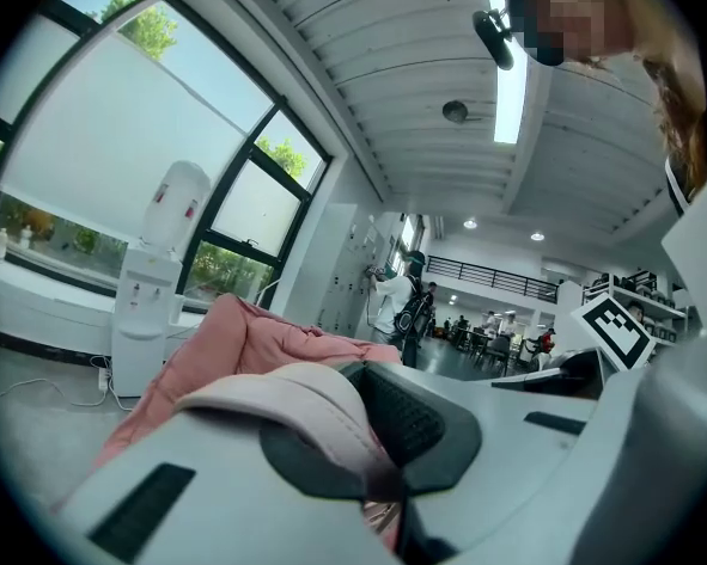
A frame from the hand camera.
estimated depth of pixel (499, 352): 312 centimetres.
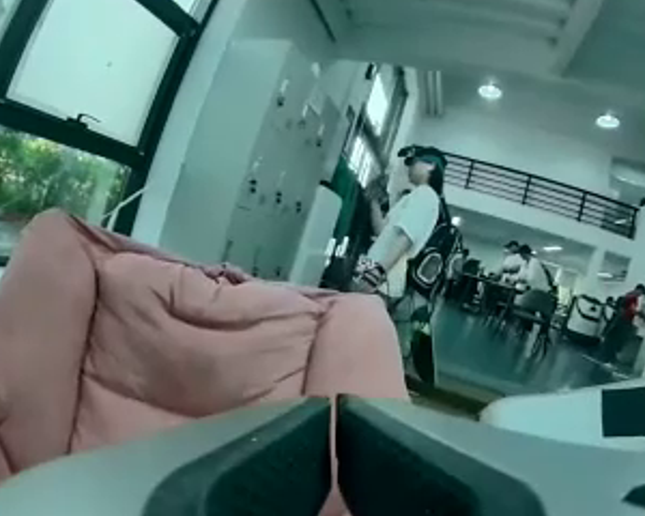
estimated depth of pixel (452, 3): 209 centimetres.
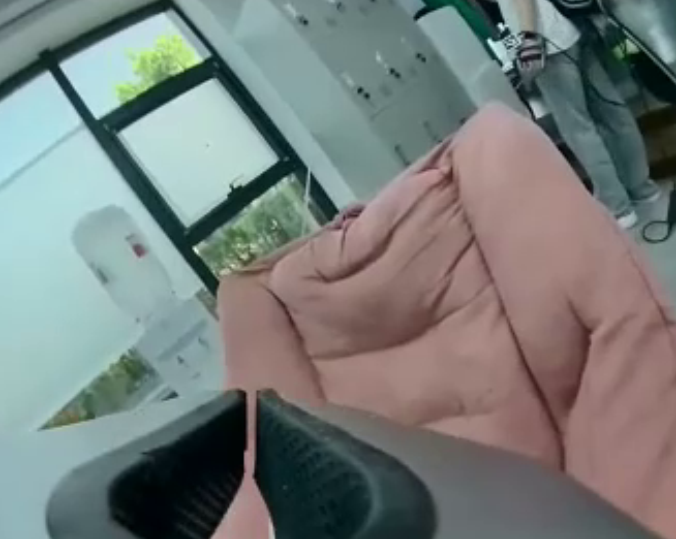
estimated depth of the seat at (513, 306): 43 centimetres.
